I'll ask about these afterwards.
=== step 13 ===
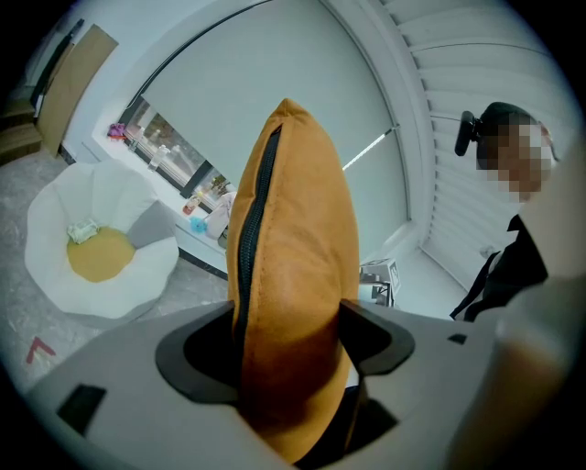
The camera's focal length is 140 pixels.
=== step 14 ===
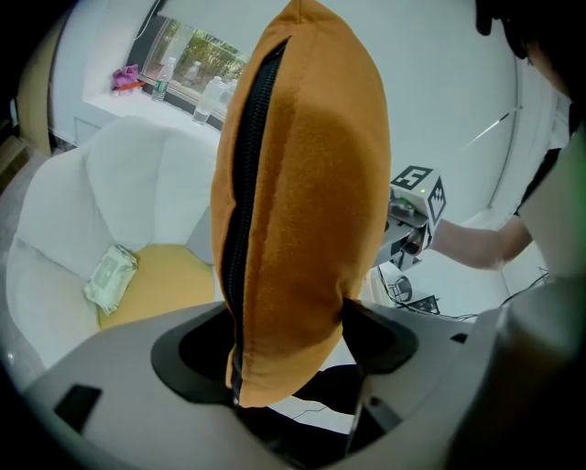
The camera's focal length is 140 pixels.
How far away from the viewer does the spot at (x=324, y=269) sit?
The camera is 65 mm from the spot at (x=324, y=269).

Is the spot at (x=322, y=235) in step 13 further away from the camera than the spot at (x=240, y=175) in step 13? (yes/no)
no

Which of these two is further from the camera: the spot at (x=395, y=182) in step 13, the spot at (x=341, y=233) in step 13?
The spot at (x=395, y=182) in step 13 sits farther back.

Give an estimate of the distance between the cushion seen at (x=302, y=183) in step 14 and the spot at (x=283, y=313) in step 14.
Estimated: 62 mm.

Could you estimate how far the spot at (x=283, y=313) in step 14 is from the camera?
The depth is 64 mm.

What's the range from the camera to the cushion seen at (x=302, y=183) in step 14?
Close to 54 mm.

